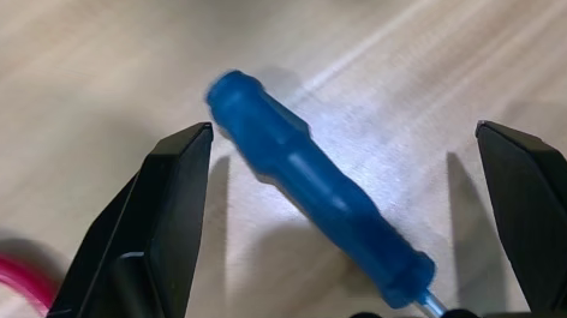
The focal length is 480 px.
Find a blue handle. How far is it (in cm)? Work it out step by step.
Position in the image: (273, 137)
Endpoints: (215, 83), (427, 294)
Span in pixels = √((427 - 215)² + (294 - 83)²) = 299 px
Physical span ≈ 9.3 cm
Distance from the camera = focal length · physical span / span in pixels = 480 · 9.3 / 299 = 14.9 cm
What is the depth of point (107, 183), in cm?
15.6
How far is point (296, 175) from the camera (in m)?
0.148
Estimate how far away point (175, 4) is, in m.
0.172
